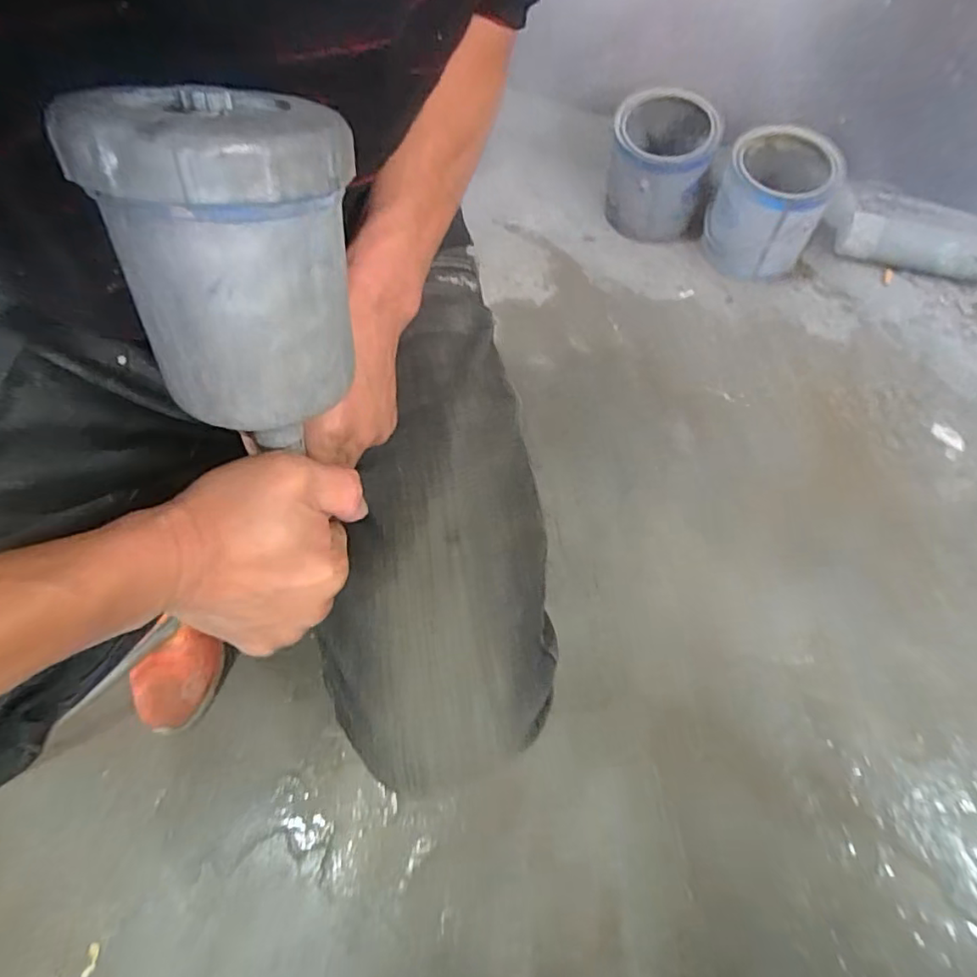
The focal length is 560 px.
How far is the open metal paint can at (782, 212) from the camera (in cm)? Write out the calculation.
Opposite edges: (807, 128), (732, 277)
Real size ≈ 25.0 cm
Size in pixels = √((807 - 732)² + (277 - 128)²) = 167 px
Distance = focal length · real size / size in pixels = 560 · 25.0 / 167 = 83.8 cm
